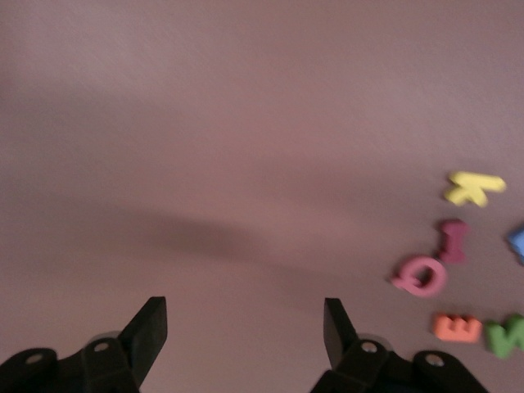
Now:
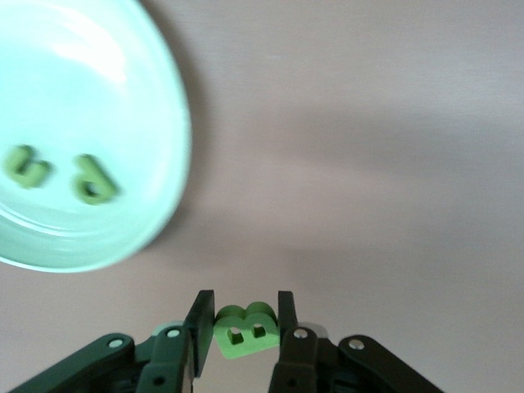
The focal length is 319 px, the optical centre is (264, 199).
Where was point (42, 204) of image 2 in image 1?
out of view
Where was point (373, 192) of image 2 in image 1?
[142, 82]
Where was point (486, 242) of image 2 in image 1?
[262, 144]
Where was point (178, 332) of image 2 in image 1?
on the gripper
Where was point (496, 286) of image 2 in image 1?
[279, 194]
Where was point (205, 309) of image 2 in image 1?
on the gripper
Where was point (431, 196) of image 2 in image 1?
[199, 89]
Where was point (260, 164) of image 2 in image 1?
[24, 43]
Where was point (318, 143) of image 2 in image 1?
[80, 24]
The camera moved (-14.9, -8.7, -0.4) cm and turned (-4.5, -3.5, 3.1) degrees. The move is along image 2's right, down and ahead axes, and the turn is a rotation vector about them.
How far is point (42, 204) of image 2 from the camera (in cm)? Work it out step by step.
Match in image 1: out of view, so can't triangulate
Depth by eye ≈ 22.7 cm
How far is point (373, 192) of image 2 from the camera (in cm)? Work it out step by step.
Match in image 1: (142, 82)
Lens distortion: small
With the camera's turn undone = (142, 82) rotated by (4.5, 3.5, -3.1) degrees = (154, 62)
Parallax in x = 154 - 373 = -219 px
Pixels from centre = 154 - 264 = -110 px
Depth = (focal length · move right - pixels from centre · move ahead) / parallax = (319 · (-14.9) - (-110) · (-0.4)) / (-219) = (-4753.1 - 44) / (-219) = -4797.1 / (-219) = 21.9 cm
